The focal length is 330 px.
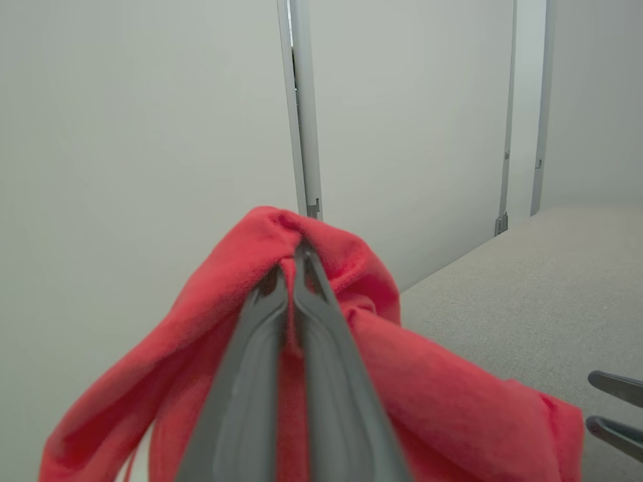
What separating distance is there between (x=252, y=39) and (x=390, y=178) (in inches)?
21.50

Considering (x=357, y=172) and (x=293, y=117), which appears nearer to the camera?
(x=293, y=117)

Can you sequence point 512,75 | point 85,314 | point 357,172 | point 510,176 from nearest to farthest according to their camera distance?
point 85,314
point 357,172
point 512,75
point 510,176

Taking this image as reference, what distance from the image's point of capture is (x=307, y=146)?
75.6 centimetres

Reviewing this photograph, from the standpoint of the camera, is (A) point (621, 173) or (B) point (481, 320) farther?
(A) point (621, 173)

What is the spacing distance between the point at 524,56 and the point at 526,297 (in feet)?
4.349

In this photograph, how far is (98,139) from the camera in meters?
0.473

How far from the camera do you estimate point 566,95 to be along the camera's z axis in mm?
1362

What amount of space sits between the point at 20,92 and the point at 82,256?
25.0cm

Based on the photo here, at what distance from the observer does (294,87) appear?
0.698m

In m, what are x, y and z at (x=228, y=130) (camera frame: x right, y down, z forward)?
(-0.181, -0.215, 0.615)

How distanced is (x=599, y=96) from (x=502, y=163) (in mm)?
409

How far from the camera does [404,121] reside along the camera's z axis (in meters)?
0.977

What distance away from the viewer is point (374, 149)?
912 mm

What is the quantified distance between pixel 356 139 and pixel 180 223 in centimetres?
50.1

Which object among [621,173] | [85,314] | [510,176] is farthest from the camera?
[510,176]

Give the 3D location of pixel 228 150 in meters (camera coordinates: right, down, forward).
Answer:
(-0.182, -0.179, 0.625)

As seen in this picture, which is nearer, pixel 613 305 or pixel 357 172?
pixel 613 305

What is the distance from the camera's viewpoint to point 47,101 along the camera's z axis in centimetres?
41.9

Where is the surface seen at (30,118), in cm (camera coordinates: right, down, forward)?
(-40.7, -17.1, 41.1)

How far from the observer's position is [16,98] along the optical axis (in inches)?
15.54

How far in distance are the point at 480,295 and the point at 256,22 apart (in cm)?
65.9

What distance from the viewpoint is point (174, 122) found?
0.544 m
